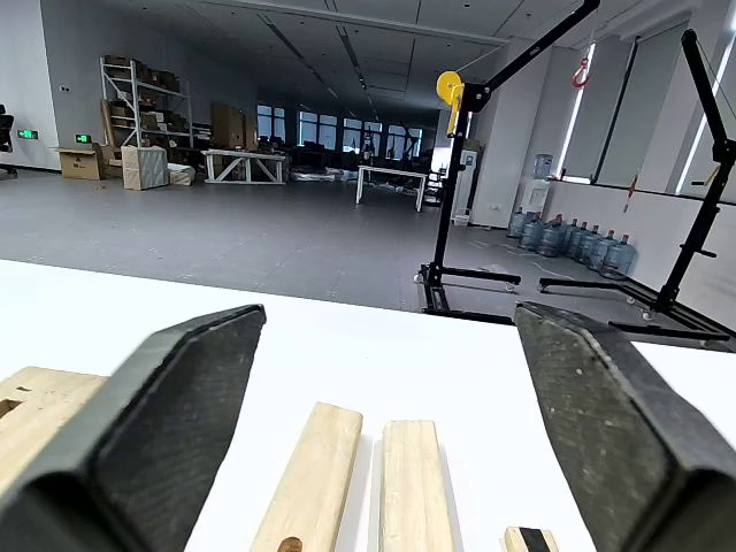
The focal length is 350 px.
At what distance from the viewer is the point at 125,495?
5.0 centimetres

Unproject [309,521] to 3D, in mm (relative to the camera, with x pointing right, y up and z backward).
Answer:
(-35, -114, -174)

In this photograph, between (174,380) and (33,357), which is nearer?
(174,380)

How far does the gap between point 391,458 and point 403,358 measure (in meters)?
0.151

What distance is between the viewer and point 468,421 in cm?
28.8

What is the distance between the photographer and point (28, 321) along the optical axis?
0.345 meters

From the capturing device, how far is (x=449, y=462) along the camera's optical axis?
246 mm

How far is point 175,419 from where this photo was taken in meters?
0.061

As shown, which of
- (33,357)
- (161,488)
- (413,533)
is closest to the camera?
(161,488)

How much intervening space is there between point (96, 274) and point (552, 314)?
56.9 centimetres

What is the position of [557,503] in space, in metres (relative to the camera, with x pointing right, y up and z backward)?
(0.114, -0.137, -0.227)

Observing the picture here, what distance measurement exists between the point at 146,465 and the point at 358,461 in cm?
20.6

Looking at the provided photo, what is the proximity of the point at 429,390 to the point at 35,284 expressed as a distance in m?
0.483

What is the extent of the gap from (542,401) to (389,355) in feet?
0.943

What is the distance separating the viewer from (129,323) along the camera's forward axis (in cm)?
36.3

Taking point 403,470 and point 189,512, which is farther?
point 403,470

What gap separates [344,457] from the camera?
0.696 ft

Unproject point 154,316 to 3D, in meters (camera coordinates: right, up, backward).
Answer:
(-0.249, -0.026, -0.385)

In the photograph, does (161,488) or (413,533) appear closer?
(161,488)

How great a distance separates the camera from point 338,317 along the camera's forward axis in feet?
1.423

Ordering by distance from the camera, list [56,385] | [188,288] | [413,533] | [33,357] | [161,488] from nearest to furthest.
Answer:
[161,488] → [413,533] → [56,385] → [33,357] → [188,288]

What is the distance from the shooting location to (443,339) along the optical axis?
0.412m

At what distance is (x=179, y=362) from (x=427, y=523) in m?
0.170
